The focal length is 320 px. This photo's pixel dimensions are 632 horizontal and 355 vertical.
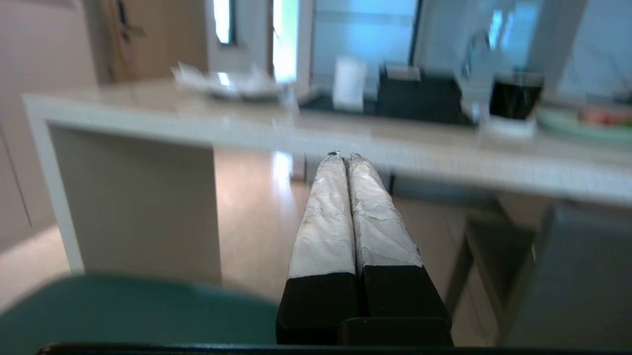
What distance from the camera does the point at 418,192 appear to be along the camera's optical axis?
2.509m

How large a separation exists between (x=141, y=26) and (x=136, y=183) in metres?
1.928

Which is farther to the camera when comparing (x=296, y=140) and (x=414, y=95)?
(x=414, y=95)

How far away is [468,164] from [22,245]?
2.093 meters

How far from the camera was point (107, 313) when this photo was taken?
462 millimetres

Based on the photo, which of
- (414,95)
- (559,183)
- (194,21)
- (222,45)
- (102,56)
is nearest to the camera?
(559,183)

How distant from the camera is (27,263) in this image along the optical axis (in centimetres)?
149.6

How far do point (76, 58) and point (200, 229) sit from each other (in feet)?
4.493

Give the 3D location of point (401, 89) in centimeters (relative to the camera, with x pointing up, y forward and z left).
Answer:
(18.8, 65.9, -17.5)

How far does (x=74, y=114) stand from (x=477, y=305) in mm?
1621

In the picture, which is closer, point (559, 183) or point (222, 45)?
point (559, 183)

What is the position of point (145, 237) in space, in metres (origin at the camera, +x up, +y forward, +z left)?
(-0.171, 0.964, 0.514)

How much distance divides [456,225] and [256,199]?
137.1 centimetres

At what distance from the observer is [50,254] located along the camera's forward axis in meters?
1.565

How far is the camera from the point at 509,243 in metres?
0.810

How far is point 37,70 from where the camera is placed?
1619 mm

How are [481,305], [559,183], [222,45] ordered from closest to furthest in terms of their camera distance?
[559,183] → [481,305] → [222,45]

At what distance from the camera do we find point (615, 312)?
19.14 inches

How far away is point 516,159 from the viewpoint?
0.457 m

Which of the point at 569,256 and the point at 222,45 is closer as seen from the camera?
the point at 569,256

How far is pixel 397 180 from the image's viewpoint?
246.7 cm

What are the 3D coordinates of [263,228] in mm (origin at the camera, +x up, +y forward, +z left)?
(-286, 1943, 315)

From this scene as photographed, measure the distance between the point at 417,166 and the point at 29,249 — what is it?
1966 millimetres
